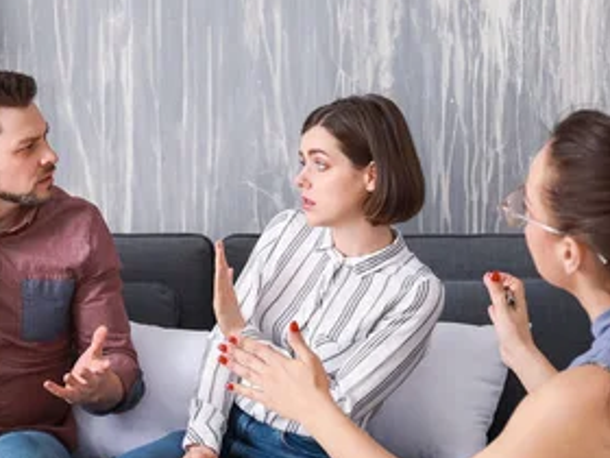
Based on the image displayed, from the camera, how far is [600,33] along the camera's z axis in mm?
3449

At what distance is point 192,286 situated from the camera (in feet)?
10.7

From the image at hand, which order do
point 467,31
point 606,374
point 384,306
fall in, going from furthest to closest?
point 467,31 → point 384,306 → point 606,374

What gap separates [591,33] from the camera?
3.45 meters

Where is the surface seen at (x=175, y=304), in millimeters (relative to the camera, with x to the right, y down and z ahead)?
(-256, 148, 3220)

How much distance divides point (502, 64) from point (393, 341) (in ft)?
3.22

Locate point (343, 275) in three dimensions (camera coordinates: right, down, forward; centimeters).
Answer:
(6, 8, 278)

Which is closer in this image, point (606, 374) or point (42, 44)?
point (606, 374)

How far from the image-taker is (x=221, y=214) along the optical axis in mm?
3525

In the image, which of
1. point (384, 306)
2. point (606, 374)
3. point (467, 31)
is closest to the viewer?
point (606, 374)

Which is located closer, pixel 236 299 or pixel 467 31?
pixel 236 299

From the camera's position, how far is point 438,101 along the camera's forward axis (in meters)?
3.48

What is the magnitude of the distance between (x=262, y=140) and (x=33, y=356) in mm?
799

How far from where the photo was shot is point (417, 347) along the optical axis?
2707 mm

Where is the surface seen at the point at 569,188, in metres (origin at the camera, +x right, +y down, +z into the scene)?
(0.27, -0.04, 1.68)

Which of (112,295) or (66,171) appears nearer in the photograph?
(112,295)

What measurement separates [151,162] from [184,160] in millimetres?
71

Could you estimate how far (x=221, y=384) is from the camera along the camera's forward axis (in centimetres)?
280

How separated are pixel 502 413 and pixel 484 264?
34 cm

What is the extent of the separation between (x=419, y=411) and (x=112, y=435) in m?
0.56

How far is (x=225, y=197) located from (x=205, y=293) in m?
0.32

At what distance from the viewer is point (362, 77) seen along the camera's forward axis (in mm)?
3468

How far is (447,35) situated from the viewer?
346 centimetres
